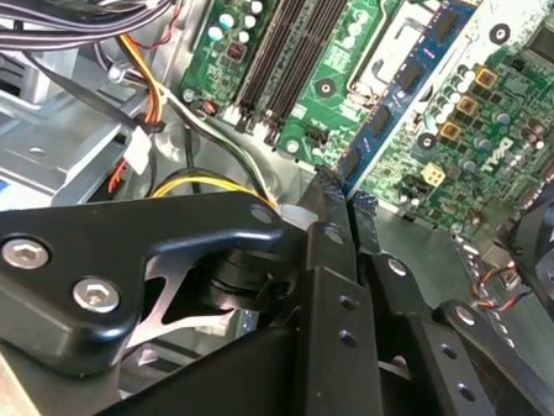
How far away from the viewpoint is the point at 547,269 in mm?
253

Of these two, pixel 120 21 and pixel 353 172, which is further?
pixel 120 21

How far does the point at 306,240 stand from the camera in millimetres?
118

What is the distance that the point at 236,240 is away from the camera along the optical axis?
0.344ft

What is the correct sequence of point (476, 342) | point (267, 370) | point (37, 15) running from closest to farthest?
1. point (267, 370)
2. point (476, 342)
3. point (37, 15)

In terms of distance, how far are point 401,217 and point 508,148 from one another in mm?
83

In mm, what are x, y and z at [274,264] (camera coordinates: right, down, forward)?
(0, 13, 112)

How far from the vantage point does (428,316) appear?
0.109 metres

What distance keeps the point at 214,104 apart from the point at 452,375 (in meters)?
0.256

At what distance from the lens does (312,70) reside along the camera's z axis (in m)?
0.299

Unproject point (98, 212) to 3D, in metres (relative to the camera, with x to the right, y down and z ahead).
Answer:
(-0.033, 0.001, 0.091)

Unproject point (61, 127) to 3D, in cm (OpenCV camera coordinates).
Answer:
(-9.6, -3.6, 22.4)

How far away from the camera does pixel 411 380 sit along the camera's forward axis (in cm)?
8.7

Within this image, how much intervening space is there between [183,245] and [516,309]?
0.260 metres

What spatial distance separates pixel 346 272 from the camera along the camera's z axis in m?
0.109

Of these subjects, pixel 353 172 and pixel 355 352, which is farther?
pixel 353 172

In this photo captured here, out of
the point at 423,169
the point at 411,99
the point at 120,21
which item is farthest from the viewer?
the point at 423,169

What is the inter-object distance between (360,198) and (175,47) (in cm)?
19.6

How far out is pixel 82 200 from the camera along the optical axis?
270mm

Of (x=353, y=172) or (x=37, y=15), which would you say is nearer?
(x=353, y=172)

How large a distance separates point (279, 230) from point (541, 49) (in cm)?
25.0

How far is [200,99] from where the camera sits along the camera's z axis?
12.11 inches

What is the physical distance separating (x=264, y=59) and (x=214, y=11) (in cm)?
3.9
